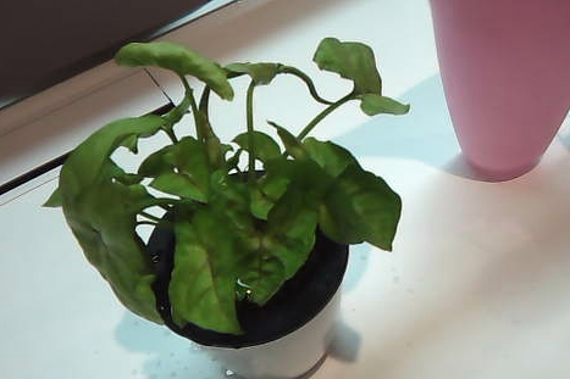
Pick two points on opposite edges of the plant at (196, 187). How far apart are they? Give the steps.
Real size: about 15.0 cm
Opposite edges: (55, 191), (384, 183)
Apparent size = sqrt((384 - 55)^2 + (191 - 183)^2) = 329 px
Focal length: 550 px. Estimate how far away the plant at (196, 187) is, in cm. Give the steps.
Depth = focal length * real size / apparent size = 550 * 15.0 / 329 = 25.1 cm
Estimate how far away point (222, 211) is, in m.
0.269
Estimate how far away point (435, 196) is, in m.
0.525
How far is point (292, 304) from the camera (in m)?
0.328
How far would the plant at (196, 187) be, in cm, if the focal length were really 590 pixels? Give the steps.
Depth = focal length * real size / apparent size = 590 * 15.0 / 329 = 26.9 cm
